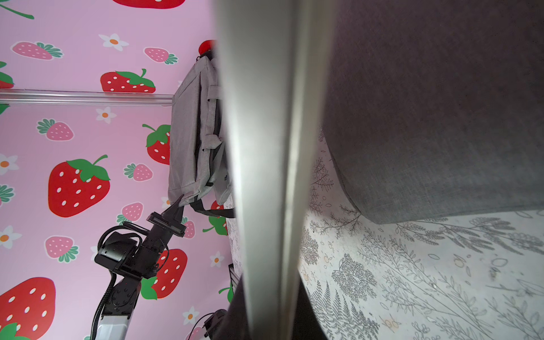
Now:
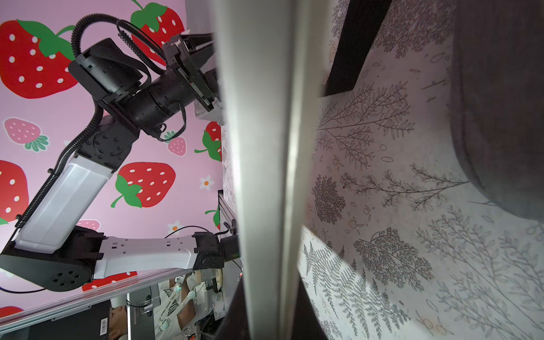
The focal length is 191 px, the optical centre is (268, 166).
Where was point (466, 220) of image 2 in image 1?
[373, 234]
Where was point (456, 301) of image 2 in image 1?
[392, 295]
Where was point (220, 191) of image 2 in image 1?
[230, 265]
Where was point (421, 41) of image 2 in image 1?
[320, 136]
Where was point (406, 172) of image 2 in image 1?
[339, 211]
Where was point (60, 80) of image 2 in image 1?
[93, 196]
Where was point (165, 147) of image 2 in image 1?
hidden
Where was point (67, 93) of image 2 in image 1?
[97, 205]
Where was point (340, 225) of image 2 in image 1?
[320, 263]
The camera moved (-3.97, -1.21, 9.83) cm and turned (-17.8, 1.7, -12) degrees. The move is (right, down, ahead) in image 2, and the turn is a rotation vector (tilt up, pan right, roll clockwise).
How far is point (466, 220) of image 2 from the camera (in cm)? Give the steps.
Same point in image 1: (373, 234)
Lens distortion: small
Corrected for the turn = (373, 234) rotated by (17.8, -1.7, 12) degrees = (350, 190)
Disparity in x = 350 - 466 = -116 px
Pixels from centre = 350 - 268 = 82 px
Depth = (focal length * move right - pixels from centre * move ahead) / disparity = (191 * (-3.97) - 82 * 9.83) / (-116) = (-758.27 - 806.06) / (-116) = -1564.33 / (-116) = 13.5 cm
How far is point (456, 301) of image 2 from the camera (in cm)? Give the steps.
Same point in image 1: (392, 295)
Lens distortion: small, but non-square pixels can throw off triangulation
Depth: about 14.7 cm
